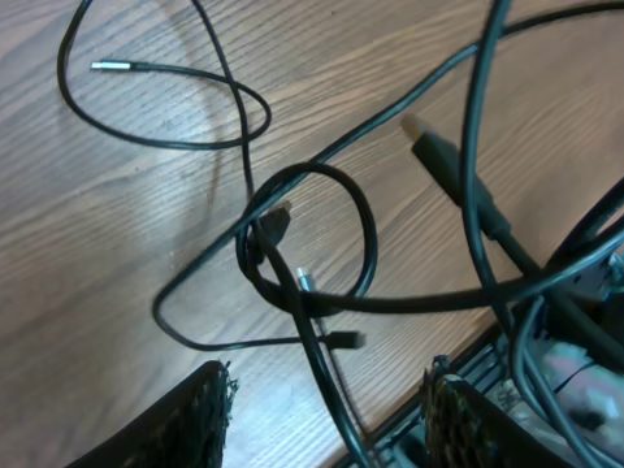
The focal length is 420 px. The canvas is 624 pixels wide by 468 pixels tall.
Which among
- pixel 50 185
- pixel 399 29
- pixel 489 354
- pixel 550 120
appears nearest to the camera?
pixel 50 185

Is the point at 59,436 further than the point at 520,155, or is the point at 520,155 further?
the point at 520,155

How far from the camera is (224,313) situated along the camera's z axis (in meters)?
0.397

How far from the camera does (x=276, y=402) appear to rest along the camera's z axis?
423mm

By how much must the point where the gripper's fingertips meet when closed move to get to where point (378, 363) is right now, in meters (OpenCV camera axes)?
(0.071, 0.110, 0.370)

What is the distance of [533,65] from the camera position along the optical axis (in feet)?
1.704

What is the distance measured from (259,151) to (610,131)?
1.698ft

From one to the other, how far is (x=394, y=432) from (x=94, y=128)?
421mm

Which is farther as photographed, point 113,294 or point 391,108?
point 391,108

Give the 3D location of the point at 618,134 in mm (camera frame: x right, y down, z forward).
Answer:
(447, -145, 589)

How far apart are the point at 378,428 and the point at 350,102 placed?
0.357 m

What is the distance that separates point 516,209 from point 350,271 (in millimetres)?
246

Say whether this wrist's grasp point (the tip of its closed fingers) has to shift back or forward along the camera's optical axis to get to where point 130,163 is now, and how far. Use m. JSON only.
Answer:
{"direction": "forward", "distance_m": 0.263}

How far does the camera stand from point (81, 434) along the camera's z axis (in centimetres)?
35.9

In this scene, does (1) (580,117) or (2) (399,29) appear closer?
(2) (399,29)

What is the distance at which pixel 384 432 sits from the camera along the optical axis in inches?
18.27

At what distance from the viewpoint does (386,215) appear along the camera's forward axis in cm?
45.4

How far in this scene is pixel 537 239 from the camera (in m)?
0.543

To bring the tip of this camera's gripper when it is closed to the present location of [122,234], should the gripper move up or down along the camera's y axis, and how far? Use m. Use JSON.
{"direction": "up", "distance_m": 0.033}

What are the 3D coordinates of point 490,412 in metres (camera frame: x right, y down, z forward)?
(0.030, 0.030, 0.069)

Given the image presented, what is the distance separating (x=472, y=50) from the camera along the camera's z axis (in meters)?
0.481

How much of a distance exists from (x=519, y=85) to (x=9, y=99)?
52.7 cm

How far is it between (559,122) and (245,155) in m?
0.426

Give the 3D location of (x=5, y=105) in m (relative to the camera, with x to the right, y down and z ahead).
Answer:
(-0.228, -0.096, 0.324)

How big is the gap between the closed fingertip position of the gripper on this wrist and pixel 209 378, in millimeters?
27

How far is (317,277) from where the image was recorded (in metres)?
0.430

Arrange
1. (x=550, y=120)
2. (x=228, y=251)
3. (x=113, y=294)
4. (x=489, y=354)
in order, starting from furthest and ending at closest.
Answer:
1. (x=550, y=120)
2. (x=489, y=354)
3. (x=228, y=251)
4. (x=113, y=294)
